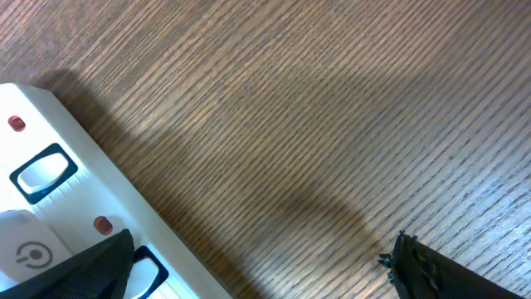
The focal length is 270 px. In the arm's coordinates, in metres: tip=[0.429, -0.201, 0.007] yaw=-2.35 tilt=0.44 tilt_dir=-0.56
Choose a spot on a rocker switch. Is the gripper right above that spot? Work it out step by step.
Rocker switch: at (43, 173)
Spot straight below the gripper: (267, 231)
Offset right in the image: about -0.084 m
Offset up in the image: about 0.025 m
Image right, in the arm's axes = (cos(yaw), sin(yaw)) = (cos(-2.35), sin(-2.35)) = (-0.703, -0.711)
Image up, in the arm's axes = (-sin(yaw), cos(yaw)) = (0.711, -0.703)
Move = offset right * image right + offset up * image up = -0.084 * (-0.703, -0.711) + 0.025 * (0.711, -0.703) = (0.077, 0.042) m
Goal = tip + move = (0.429, -0.201) + (0.077, 0.042) = (0.506, -0.159) m
Length of the move = sqrt(0.077^2 + 0.042^2) = 0.088 m
Lined up (within 0.02 m)? 0.088 >= 0.02, so no
